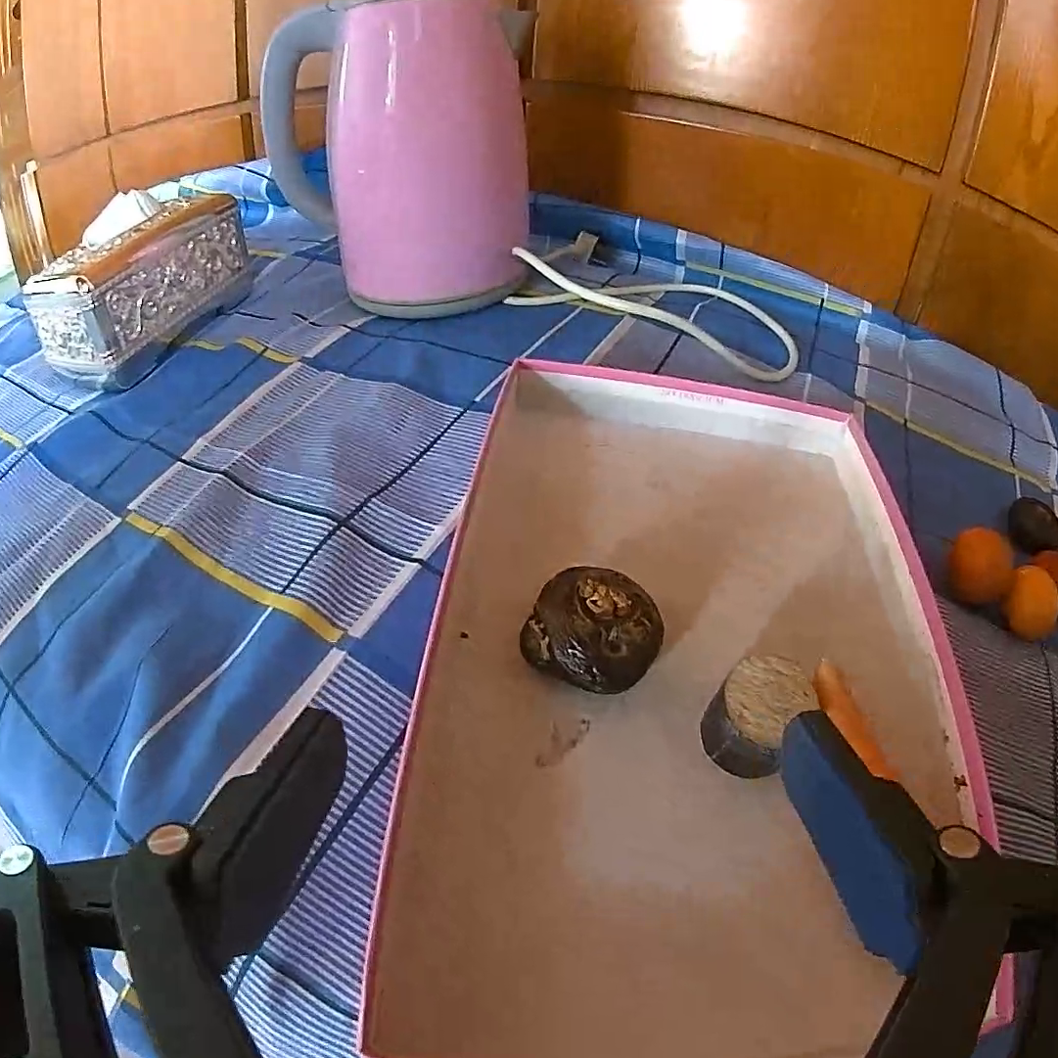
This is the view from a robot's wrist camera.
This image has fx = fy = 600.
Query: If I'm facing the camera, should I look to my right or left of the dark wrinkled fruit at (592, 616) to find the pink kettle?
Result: right
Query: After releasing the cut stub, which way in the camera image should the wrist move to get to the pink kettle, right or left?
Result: left
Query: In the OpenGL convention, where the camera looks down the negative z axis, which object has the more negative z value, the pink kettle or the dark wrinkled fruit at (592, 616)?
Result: the pink kettle
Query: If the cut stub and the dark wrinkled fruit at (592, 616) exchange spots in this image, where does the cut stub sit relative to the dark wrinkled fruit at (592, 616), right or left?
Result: left
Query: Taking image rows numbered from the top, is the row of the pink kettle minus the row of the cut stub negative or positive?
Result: negative
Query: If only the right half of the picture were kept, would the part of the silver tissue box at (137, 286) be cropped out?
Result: yes
